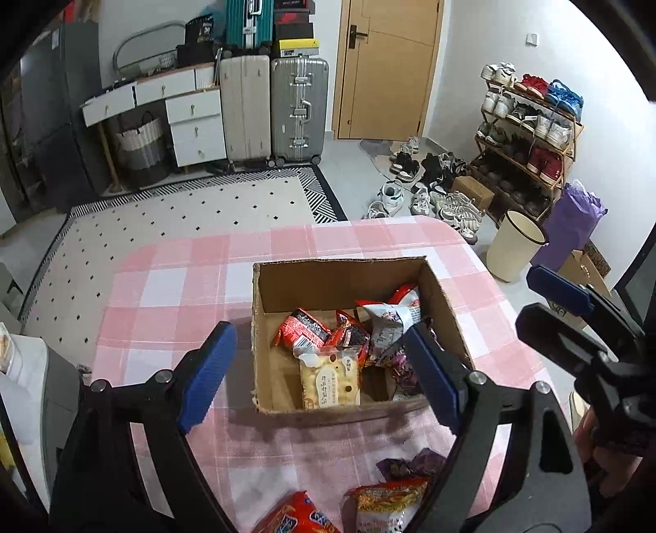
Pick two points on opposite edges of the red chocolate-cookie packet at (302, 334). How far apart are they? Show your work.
Real size ≈ 5.7 cm
Edges: (291, 350), (315, 318)
Apparent size = √((315 - 291)² + (350 - 318)²) = 40 px
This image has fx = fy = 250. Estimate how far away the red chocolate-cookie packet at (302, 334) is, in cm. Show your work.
Depth = focal length · real size / apparent size = 250 · 5.7 / 40 = 35.6 cm
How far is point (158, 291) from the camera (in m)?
0.415
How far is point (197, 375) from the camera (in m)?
0.083
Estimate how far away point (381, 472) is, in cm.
23.6
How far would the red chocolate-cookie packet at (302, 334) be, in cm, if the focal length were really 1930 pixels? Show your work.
Depth = focal length · real size / apparent size = 1930 · 5.7 / 40 = 275.0 cm
